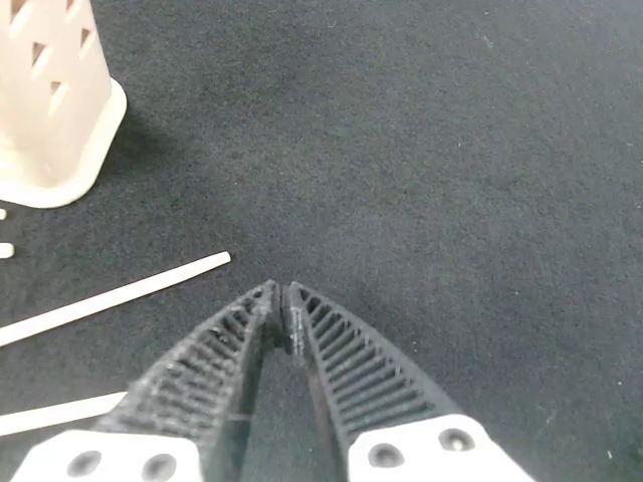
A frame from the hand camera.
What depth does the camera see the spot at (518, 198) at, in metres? It's about 0.222 metres away.
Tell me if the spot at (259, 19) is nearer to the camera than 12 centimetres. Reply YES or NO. NO
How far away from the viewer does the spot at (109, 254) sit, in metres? Its depth is about 0.181 metres.
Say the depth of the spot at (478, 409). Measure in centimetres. About 17.5 centimetres.
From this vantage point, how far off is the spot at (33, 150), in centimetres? Roughly 16.4 centimetres.
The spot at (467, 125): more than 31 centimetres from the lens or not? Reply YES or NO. NO
